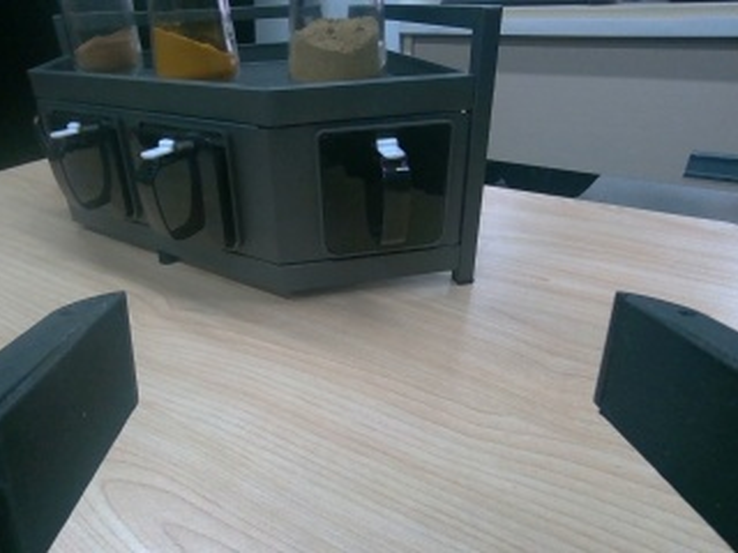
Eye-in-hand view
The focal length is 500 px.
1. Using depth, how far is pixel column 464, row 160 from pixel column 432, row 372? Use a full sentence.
The estimated distance from pixel column 432, row 372 to pixel column 464, row 160 is 5.6 inches.
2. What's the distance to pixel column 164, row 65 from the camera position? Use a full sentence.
From the lens, pixel column 164, row 65 is about 15.5 inches away.
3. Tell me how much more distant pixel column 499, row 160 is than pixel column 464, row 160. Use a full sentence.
From the camera, pixel column 499, row 160 is more distant than pixel column 464, row 160 by 56.7 inches.
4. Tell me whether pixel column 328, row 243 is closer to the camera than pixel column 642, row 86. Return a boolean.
True
